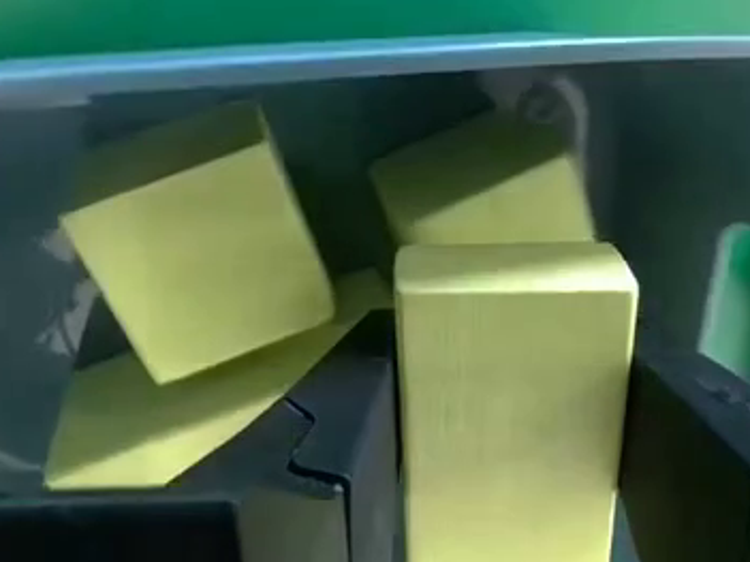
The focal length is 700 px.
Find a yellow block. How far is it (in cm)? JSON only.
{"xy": [186, 227], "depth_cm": 10.8}
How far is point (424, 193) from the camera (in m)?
0.120
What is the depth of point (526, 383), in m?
0.086
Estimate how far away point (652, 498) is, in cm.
8.2
